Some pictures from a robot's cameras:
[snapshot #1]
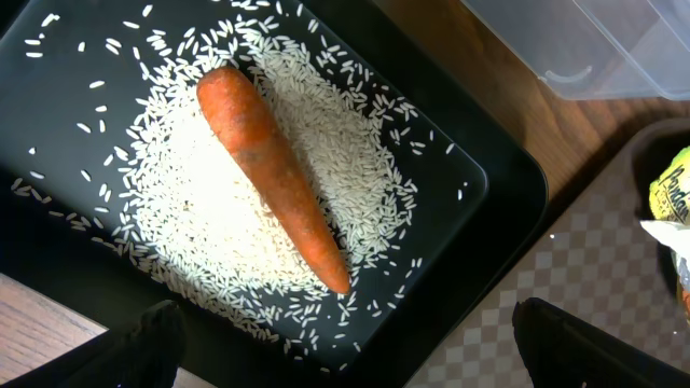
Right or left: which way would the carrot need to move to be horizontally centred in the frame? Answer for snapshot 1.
right
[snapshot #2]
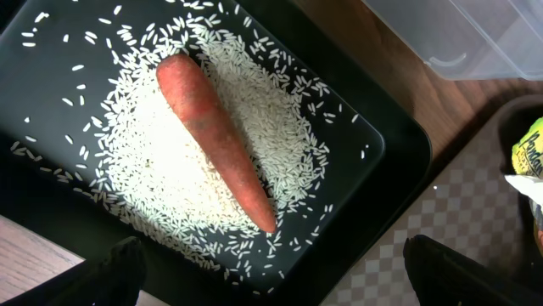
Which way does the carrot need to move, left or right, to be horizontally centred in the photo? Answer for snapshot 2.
right
